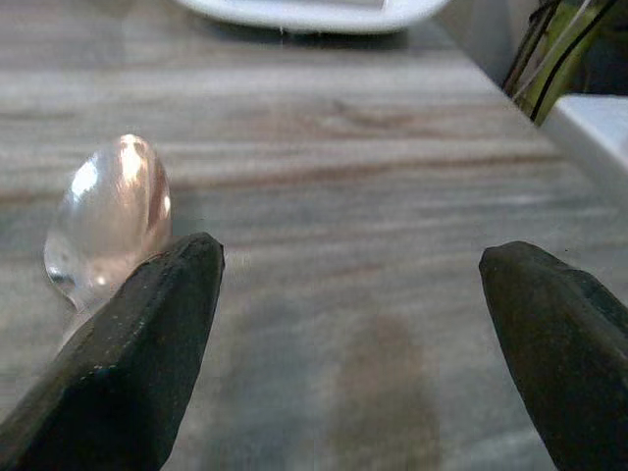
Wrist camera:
From where the picture was taken, the point at column 530, row 249 is about 90mm away.
From where the picture was taken, the point at column 27, row 366 is about 109mm away.
From where the picture was taken, the point at column 111, row 154 is about 144mm away.
